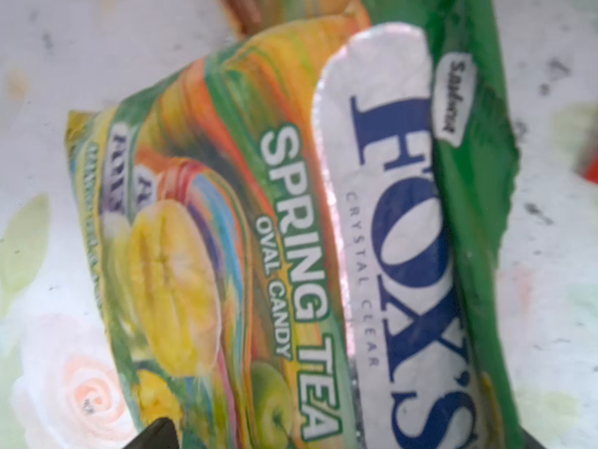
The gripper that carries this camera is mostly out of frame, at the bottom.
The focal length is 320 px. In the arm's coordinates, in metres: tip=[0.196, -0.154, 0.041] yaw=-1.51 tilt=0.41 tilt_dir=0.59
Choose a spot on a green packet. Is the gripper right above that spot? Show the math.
Green packet: at (292, 187)
Where the gripper would land: (348, 385)
Offset right in the image ≈ -0.005 m
Offset up in the image ≈ 0.066 m
Image right, in the arm's axes = (cos(yaw), sin(yaw)) = (cos(-1.51), sin(-1.51)) = (0.061, -0.998)
Image up, in the arm's axes = (-sin(yaw), cos(yaw)) = (0.998, 0.061)
Move = offset right × image right + offset up × image up = -0.005 × (0.061, -0.998) + 0.066 × (0.998, 0.061) = (0.066, 0.009) m
Target = tip + move = (0.196, -0.154) + (0.066, 0.009) = (0.262, -0.145) m
Distance to move = √(0.066² + 0.009²) = 0.067 m
Lined up (within 0.02 m)? 0.067 ≥ 0.02, so no
